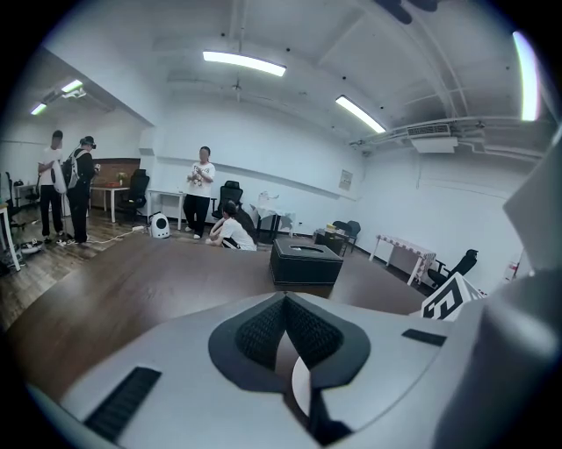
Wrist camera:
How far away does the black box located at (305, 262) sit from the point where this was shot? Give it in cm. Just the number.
40.6
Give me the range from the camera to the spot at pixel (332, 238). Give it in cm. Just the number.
249.4
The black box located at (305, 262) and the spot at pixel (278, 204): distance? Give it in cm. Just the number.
331.8
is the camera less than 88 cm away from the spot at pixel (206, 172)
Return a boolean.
false
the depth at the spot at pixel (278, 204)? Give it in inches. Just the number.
143.5
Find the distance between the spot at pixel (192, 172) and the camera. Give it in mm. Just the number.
2112
